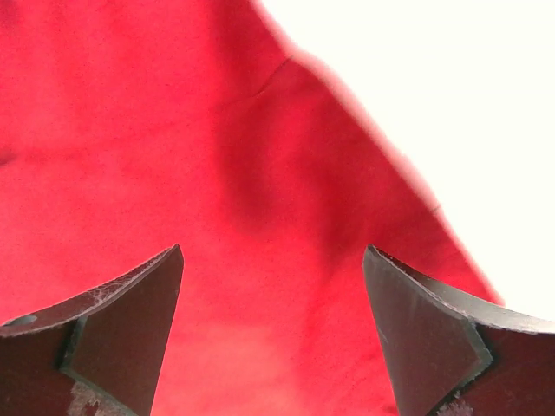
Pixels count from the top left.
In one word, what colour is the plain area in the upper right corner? White
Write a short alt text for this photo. A close-up of red fabric against a bright white background, with two dark gripper fingers at the bottom.
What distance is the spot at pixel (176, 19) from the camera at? Approximately 138 millimeters
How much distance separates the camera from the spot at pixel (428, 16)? Approximately 118 millimeters
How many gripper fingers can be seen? Two fingers
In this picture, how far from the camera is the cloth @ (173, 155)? Approximately 162 millimeters
